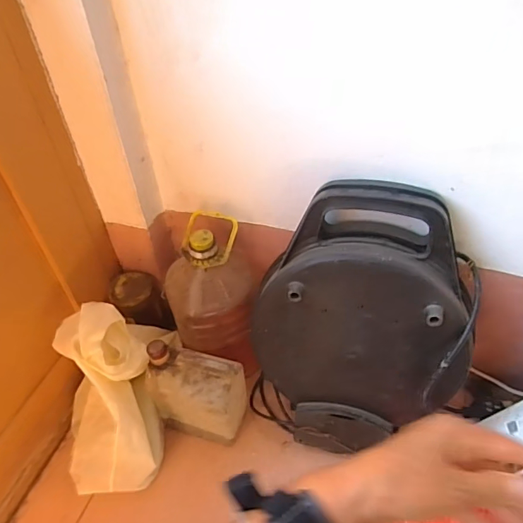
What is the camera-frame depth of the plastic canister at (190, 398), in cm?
78.3
